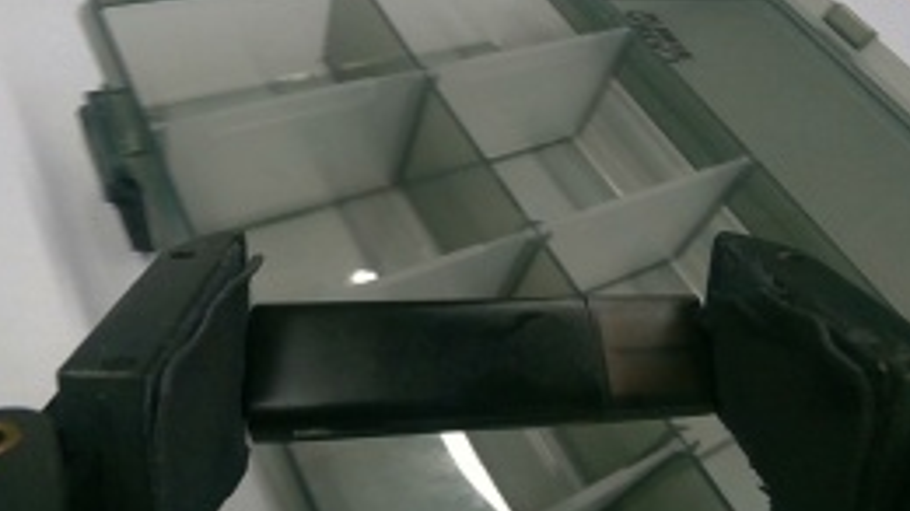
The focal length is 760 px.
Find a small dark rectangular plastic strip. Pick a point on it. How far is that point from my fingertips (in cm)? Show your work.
Where the fingertips would meet: at (471, 278), depth ≈ 11.2 cm
Small dark rectangular plastic strip: at (467, 369), depth ≈ 8.5 cm
Ahead = object depth − fingertip depth = 8.5 − 11.2 = -2.7 cm
Right of the fingertips ≈ -0.3 cm
Down from the fingertips ≈ 0.8 cm
Total distance = √(ahead² + right² + down²) = √((-2.7)² + (-0.3)² + 0.8²) = 2.8 cm
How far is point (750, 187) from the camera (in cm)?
18.3
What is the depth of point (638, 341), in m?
0.087
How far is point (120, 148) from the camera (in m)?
0.158
